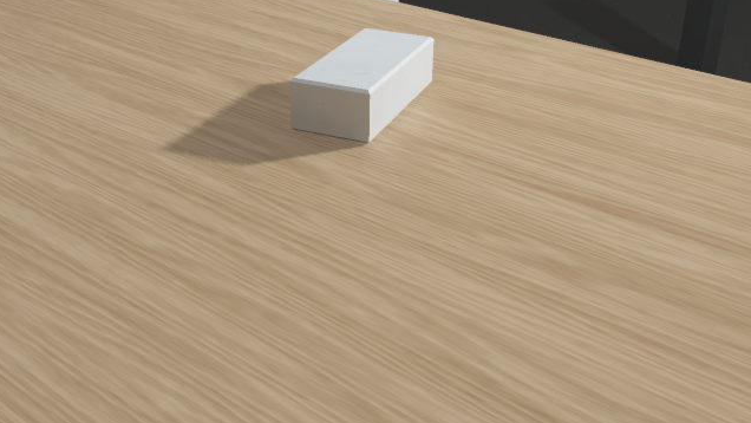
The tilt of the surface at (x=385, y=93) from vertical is 0 degrees.
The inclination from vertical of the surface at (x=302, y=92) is 0 degrees.
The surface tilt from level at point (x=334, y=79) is 2 degrees.
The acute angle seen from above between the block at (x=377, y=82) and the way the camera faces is 22 degrees.
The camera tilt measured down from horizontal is 29 degrees.
